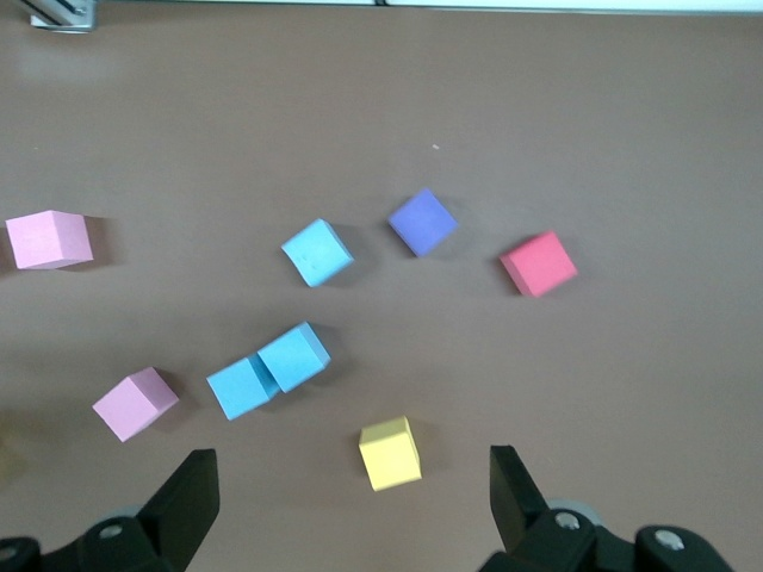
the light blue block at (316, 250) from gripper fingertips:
417 millimeters
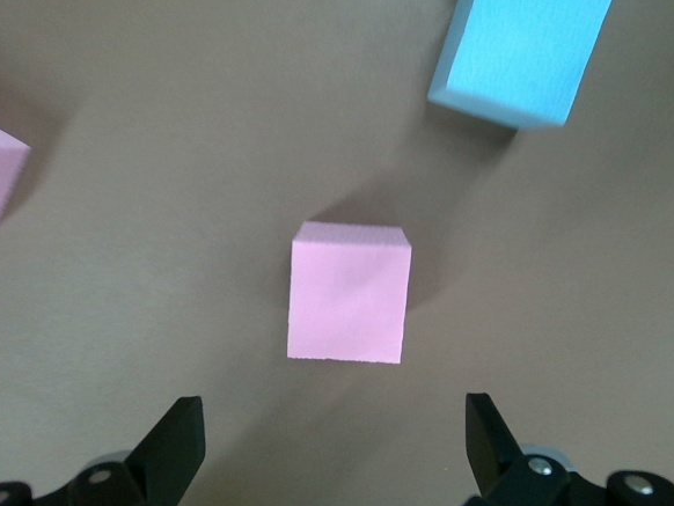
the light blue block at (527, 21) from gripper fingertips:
182 millimeters
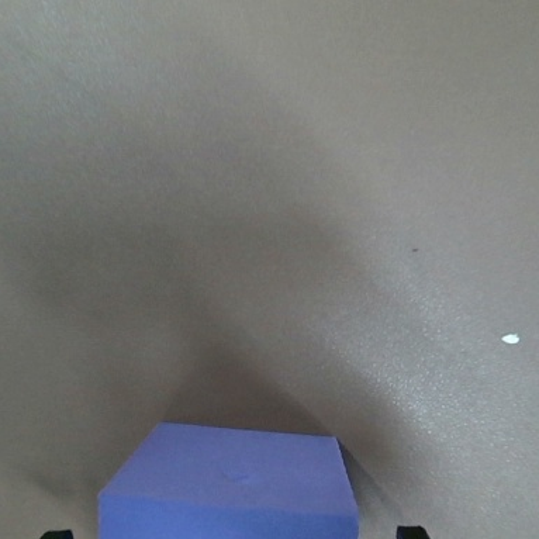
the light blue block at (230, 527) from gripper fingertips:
47 millimeters
